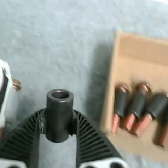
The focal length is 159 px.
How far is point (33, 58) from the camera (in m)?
0.248
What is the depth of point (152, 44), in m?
0.231
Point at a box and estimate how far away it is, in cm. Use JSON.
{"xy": [133, 51], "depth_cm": 24.7}
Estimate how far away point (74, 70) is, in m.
0.238
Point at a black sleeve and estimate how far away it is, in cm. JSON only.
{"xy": [59, 112], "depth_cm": 10.6}
